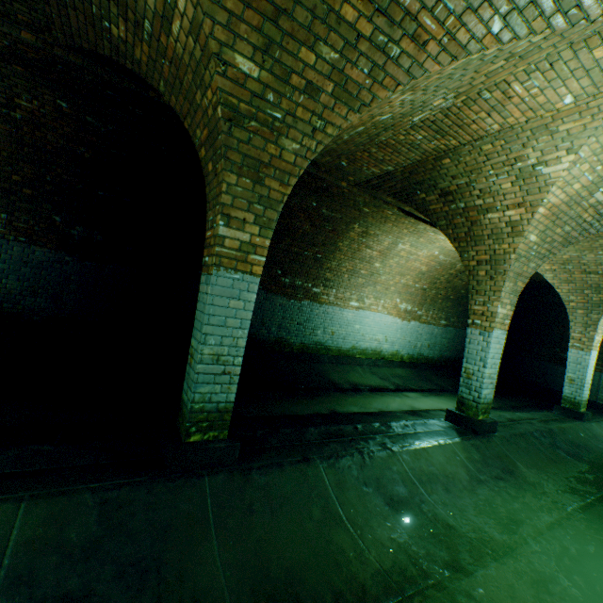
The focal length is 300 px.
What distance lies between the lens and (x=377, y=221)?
831 centimetres

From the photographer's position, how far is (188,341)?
24.8ft

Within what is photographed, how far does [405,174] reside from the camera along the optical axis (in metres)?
5.45

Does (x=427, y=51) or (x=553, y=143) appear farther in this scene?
(x=553, y=143)

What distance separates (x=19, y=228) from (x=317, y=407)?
689cm

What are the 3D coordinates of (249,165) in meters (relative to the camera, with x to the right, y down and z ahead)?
(-0.47, -1.23, 2.73)

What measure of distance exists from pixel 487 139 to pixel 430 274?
750 cm

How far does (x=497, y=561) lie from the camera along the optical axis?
9.85ft

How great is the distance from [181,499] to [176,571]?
1.59ft

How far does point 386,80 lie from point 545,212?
11.7 ft

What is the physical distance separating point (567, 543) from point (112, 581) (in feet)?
15.3

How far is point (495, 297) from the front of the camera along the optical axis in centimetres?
536

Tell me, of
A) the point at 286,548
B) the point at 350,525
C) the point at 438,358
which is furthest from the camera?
the point at 438,358

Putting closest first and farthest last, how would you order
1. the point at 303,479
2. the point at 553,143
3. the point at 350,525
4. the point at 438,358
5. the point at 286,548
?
the point at 286,548 < the point at 350,525 < the point at 303,479 < the point at 553,143 < the point at 438,358

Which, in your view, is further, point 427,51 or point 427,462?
point 427,462

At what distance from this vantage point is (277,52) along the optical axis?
7.75 ft

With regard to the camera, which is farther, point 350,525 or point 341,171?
point 341,171

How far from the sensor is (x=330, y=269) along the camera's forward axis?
938cm

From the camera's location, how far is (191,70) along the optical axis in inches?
103

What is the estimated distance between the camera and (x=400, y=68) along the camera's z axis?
2650 mm

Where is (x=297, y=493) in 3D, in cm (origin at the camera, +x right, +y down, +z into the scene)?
(-4, 188, 295)

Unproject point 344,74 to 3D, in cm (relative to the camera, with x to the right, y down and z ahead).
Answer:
(37, -195, 259)

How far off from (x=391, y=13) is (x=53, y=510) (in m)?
4.41
